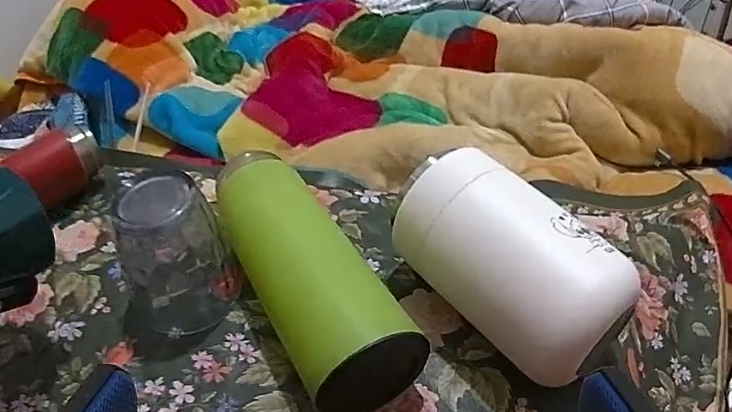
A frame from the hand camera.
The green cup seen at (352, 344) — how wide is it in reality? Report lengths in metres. 0.059
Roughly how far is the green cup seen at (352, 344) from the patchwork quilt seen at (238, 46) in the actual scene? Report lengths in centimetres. 70.7
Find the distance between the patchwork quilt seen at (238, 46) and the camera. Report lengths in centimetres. 82.2
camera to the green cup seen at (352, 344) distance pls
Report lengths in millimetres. 234
